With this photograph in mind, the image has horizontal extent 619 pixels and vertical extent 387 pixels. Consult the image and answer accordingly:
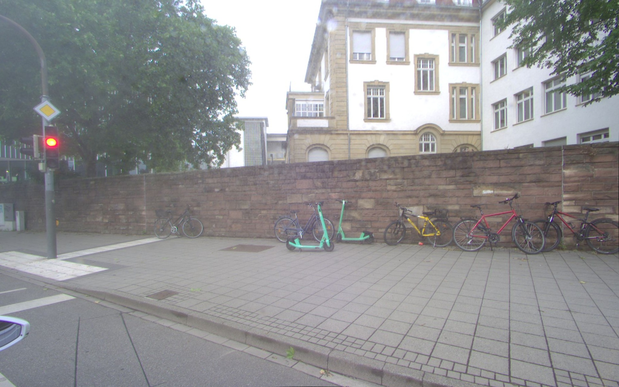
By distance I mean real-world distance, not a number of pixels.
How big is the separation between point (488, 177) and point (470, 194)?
21.9 inches

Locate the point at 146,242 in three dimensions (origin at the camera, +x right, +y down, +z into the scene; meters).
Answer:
(-5.39, 1.34, 10.41)

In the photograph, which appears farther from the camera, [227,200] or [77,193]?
[77,193]

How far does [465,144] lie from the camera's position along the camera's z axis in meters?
25.3

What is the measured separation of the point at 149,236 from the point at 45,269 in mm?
4287

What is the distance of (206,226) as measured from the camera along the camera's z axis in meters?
10.9

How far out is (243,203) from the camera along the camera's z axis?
10365 mm

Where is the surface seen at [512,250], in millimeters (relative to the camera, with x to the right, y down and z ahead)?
(4626, 1121, 7213)

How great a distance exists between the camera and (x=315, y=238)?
8806 millimetres

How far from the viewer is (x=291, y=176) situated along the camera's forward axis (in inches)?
380

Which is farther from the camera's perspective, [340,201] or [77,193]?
[77,193]

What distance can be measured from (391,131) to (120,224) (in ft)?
62.5

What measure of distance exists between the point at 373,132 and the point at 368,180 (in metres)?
16.5

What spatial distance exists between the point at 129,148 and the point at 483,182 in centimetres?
1498

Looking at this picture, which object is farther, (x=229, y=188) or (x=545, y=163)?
(x=229, y=188)

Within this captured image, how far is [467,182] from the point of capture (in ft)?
25.4

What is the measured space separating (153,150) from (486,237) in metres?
21.5

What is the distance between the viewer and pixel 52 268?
7173mm

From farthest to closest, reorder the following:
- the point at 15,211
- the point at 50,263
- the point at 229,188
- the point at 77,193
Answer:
1. the point at 15,211
2. the point at 77,193
3. the point at 229,188
4. the point at 50,263

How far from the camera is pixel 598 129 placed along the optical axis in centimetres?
1596

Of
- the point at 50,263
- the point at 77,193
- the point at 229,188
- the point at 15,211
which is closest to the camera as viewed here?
the point at 50,263

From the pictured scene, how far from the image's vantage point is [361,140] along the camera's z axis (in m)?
24.3

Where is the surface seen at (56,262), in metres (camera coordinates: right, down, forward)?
(-6.34, 1.51, 7.92)
